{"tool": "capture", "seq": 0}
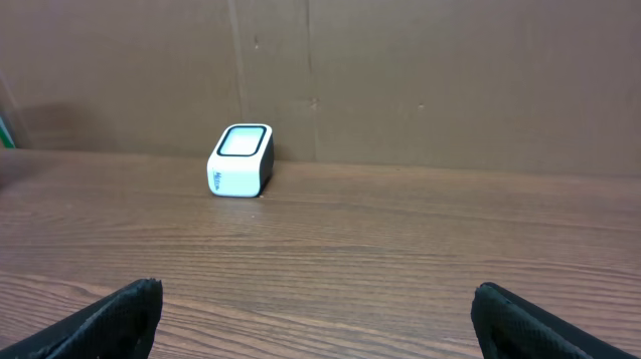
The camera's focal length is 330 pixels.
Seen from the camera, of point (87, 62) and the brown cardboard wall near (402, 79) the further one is point (87, 62).
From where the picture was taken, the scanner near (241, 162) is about 51.1 centimeters away.
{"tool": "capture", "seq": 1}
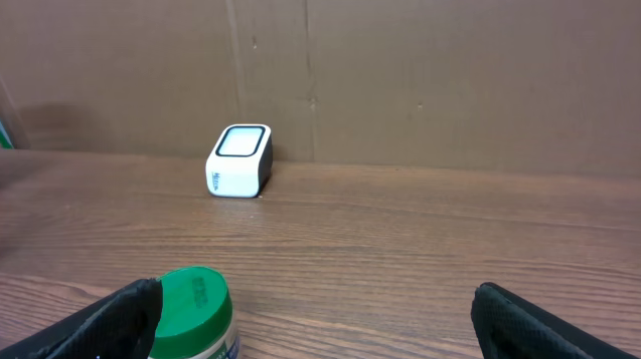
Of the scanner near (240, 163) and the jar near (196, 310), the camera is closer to the jar.
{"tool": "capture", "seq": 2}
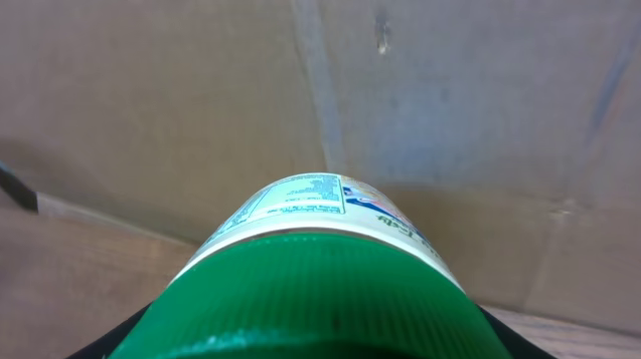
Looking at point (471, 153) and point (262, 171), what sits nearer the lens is point (471, 153).
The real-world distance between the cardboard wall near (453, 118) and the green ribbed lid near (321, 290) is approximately 15.1 centimeters.
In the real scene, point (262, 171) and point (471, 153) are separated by 15.8 centimeters, point to point.
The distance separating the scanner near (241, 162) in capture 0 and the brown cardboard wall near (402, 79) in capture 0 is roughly 30.0 centimeters.
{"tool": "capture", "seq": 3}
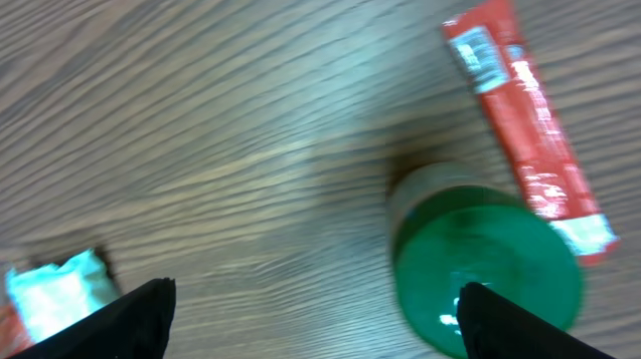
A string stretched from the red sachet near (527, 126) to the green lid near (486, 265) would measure 10.1 centimeters.
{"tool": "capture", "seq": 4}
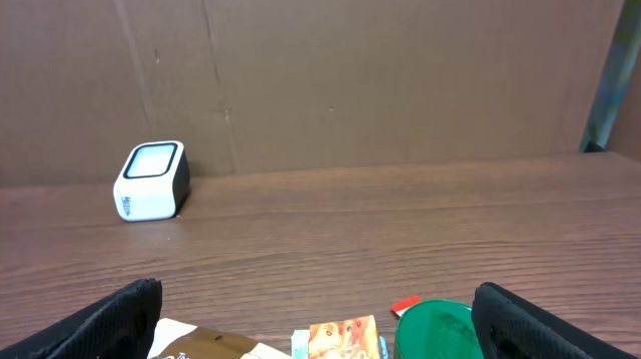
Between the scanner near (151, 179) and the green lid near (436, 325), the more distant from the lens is the scanner.
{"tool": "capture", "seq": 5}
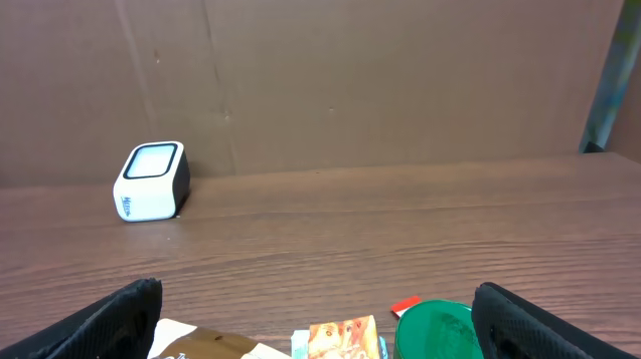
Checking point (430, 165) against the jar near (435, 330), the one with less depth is the jar near (435, 330).
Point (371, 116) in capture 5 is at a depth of 59.7 centimeters.
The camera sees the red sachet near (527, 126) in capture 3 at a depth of 16.9 centimeters.
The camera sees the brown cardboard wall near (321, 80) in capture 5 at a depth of 57.0 centimeters.
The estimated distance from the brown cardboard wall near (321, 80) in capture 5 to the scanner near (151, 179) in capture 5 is 32.0 centimeters.
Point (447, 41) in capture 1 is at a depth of 50.9 centimeters.
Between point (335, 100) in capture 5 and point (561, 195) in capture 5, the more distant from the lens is point (335, 100) in capture 5.
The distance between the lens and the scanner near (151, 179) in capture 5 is 48.4 centimeters.
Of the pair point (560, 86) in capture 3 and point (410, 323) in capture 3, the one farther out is point (560, 86) in capture 3.
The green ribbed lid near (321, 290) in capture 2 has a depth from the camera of 5.6 centimeters.
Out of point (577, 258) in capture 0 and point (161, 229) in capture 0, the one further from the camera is point (161, 229) in capture 0.
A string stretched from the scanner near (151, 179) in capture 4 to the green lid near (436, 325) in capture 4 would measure 43.9 centimeters.
